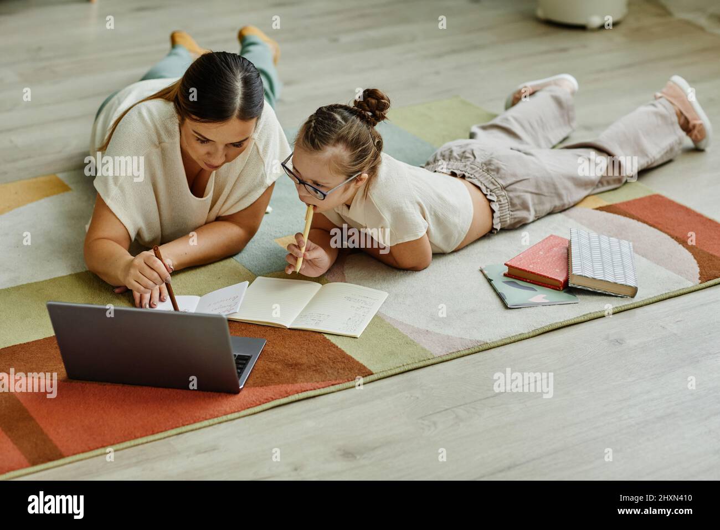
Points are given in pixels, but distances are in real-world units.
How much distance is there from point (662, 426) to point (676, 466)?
0.11 meters

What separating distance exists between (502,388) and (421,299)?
354 mm

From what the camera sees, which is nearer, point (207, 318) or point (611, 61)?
point (207, 318)

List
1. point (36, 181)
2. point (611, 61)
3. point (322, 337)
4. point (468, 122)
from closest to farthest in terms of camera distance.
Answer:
point (322, 337)
point (36, 181)
point (468, 122)
point (611, 61)

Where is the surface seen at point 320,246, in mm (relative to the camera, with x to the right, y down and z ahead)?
(-96, -44, 1948)

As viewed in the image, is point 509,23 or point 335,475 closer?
point 335,475

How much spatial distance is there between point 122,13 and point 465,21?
1723 mm

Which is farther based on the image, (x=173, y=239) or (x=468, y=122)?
(x=468, y=122)

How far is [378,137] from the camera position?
181 cm

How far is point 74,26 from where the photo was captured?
3.86 m

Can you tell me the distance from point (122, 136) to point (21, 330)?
48 cm

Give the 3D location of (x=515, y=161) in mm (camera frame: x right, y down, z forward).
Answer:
(424, -281, 2188)

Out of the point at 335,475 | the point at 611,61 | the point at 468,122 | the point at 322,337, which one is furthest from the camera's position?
the point at 611,61

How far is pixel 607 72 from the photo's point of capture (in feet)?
11.0

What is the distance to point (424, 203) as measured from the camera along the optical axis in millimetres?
1927

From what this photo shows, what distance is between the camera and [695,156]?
8.56ft

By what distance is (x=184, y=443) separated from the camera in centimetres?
145

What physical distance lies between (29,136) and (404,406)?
1861 millimetres

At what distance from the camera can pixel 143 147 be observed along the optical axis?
1.83 meters

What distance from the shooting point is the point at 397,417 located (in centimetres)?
152

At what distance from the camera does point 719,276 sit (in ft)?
6.42

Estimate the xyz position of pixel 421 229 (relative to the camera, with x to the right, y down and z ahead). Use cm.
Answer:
(15, -8, 189)

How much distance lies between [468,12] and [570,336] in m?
2.81
